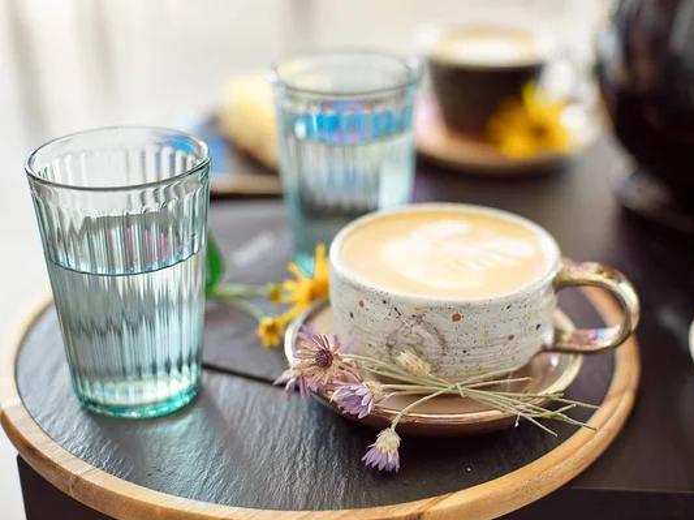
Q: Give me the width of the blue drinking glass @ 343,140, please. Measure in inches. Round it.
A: 3 in
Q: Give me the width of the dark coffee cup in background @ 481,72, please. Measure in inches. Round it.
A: 3 in
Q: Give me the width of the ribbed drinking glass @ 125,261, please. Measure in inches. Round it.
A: 3 in
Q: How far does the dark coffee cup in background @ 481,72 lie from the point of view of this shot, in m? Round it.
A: 0.93 m
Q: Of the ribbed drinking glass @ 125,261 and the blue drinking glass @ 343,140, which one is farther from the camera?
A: the blue drinking glass
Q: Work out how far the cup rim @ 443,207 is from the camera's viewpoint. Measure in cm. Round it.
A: 69 cm
